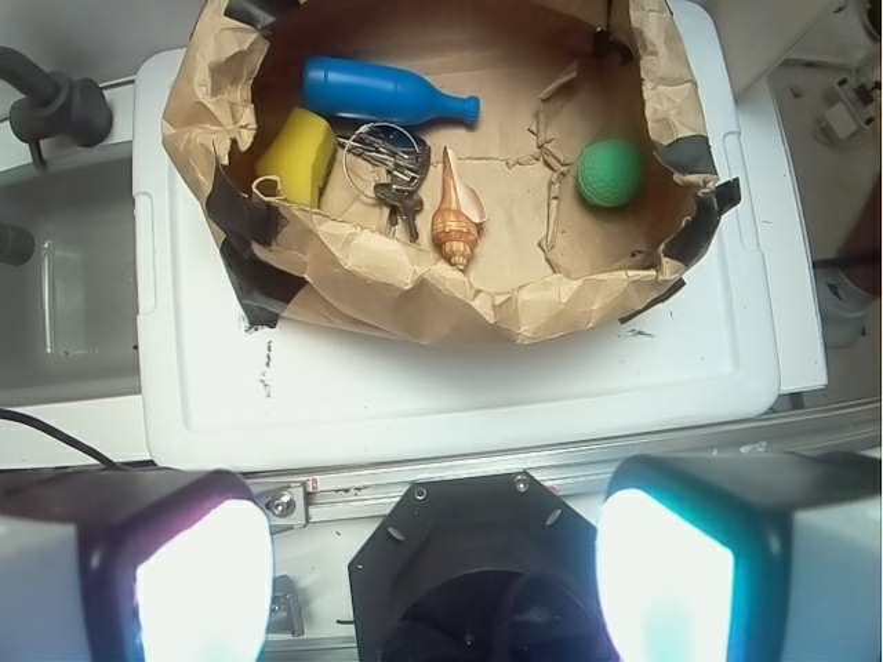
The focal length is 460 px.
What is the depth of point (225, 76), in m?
0.203
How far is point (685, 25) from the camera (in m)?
0.294
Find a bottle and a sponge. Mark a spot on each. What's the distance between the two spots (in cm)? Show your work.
Bottle: at (388, 94), depth ≈ 27.3 cm
Sponge: at (294, 155), depth ≈ 26.9 cm
Offset across the image ≈ 6.8 cm
Depth offset = 27.3 - 26.9 = 0.4 cm
Distance = √(offset across the image² + depth offset²) = √(6.8² + 0.4²) = 6.8 cm
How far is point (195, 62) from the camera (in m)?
0.196
